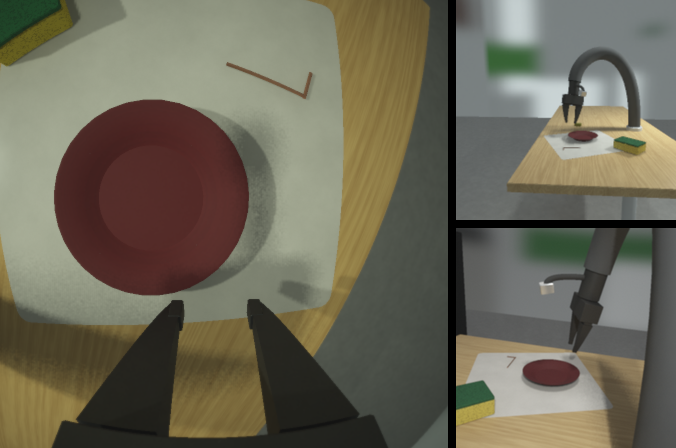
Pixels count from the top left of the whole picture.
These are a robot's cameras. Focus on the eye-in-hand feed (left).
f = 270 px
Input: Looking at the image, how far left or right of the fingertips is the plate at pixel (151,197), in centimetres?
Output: Best guess: 4.9 centimetres to the left.
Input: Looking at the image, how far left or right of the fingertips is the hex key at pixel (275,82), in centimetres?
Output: Best guess: 5.2 centimetres to the right.
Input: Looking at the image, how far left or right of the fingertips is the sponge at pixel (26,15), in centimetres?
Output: Best guess: 14.6 centimetres to the left.
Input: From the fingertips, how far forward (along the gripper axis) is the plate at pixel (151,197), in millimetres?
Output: 66 millimetres along the approach axis.
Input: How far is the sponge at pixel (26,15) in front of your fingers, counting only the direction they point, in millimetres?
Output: It's 41 millimetres.
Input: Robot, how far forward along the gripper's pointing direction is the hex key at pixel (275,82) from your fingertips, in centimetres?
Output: It's 9.8 centimetres.
